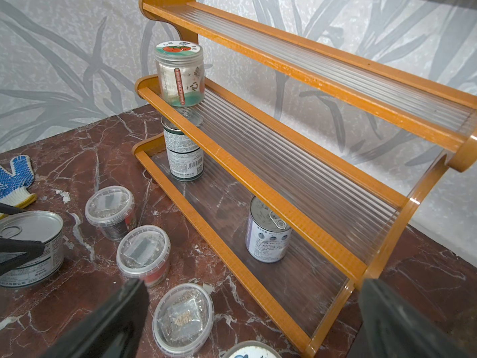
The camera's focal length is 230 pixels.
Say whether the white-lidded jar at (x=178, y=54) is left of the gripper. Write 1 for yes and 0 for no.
1
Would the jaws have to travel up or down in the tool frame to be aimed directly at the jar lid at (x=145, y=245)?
down
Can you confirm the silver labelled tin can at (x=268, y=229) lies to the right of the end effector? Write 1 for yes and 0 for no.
1
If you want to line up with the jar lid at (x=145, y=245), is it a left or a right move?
left
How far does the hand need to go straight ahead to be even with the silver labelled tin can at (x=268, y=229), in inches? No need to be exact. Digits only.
7
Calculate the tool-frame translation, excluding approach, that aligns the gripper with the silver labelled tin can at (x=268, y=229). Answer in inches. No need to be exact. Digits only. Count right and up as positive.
[1, -5]
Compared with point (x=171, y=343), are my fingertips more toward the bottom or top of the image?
top
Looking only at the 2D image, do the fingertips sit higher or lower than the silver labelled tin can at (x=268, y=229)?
lower
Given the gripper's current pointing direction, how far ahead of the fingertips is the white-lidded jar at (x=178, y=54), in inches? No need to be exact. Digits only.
14
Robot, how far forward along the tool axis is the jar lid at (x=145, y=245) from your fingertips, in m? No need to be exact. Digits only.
0.18
